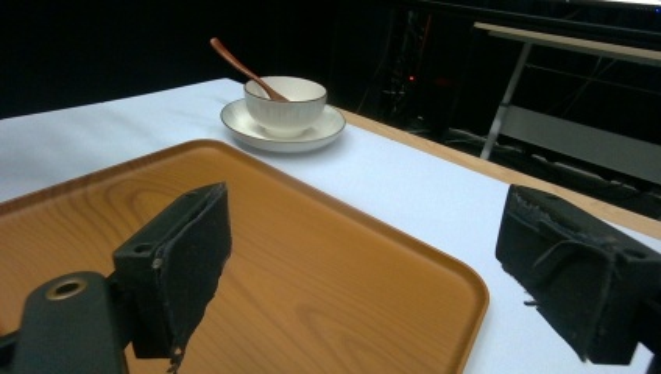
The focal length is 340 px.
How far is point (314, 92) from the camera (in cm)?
49.6
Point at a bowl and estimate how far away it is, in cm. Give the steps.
Location: (286, 117)
Endpoints: (247, 107), (323, 107)
Size in the image = 323 - 247 = 76 px
Actual size ≈ 10.1 cm
Depth = focal length * actual size / size in the image = 340 * 10.1 / 76 = 45.2 cm
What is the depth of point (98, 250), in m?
0.277
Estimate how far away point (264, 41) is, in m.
1.381
